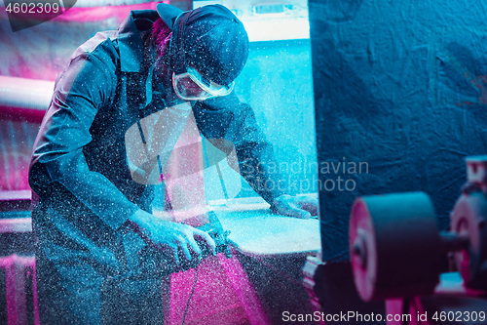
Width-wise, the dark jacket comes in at 62.0 cm.
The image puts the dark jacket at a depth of 100.9 cm.
